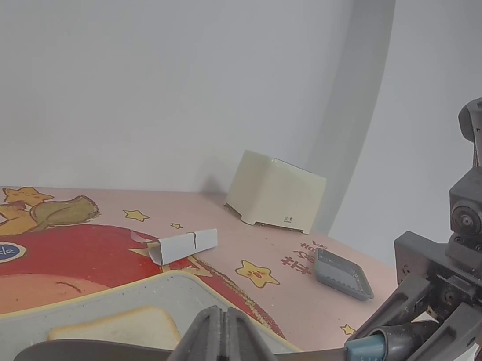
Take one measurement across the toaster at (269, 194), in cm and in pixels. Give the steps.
Actual span: about 24.0 cm
Endpoints: (232, 180), (317, 212)
Span in the image = sqrt((317 - 232)^2 + (212 - 180)^2) = 91 px
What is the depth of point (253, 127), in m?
0.734
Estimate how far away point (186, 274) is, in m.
0.232
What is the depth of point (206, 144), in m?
0.595
